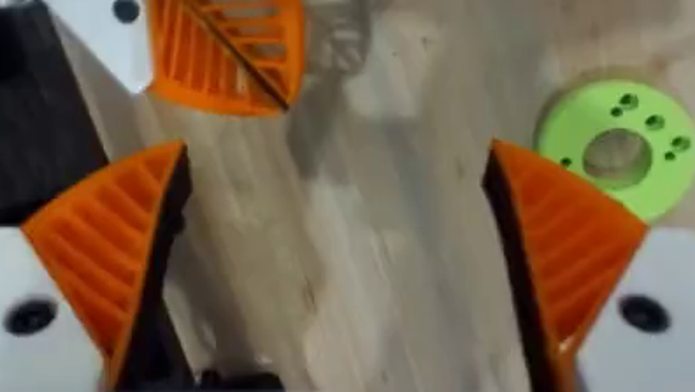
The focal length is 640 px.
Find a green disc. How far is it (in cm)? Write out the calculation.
Pixel: (608, 108)
Opposite edges: (563, 98), (692, 181)
Size in pixels = √((692 - 563)² + (181 - 98)²) = 153 px
Real size ≈ 8.5 cm
Distance = focal length · real size / size in pixels = 640 · 8.5 / 153 = 35.6 cm
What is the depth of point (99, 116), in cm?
44.0
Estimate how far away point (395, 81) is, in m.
0.397
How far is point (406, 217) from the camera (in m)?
0.418
